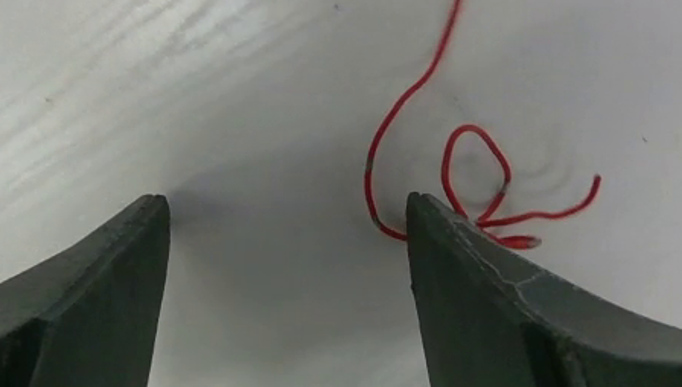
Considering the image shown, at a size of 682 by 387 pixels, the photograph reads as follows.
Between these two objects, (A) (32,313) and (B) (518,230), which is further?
(B) (518,230)

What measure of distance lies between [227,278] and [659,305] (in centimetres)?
10.2

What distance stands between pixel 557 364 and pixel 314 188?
92 mm

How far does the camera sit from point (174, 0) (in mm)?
148

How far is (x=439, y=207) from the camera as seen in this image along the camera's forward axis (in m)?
0.132

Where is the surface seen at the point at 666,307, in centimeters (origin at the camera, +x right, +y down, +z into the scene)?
(7.6, 2.6, 16.3)

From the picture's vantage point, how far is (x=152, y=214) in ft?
0.425

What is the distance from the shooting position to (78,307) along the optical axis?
0.087m

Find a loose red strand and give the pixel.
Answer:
[449, 23]

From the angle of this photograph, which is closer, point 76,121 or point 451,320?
point 451,320

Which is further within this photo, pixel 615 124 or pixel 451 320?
pixel 615 124

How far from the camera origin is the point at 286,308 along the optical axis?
6.22 inches

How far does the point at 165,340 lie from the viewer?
0.157m

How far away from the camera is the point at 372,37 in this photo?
0.151m

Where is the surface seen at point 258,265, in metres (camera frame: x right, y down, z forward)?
(-0.020, 0.017, 0.156)

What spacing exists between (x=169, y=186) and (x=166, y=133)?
0.49 inches

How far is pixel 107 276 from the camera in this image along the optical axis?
99 millimetres

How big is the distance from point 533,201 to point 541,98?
0.079 feet
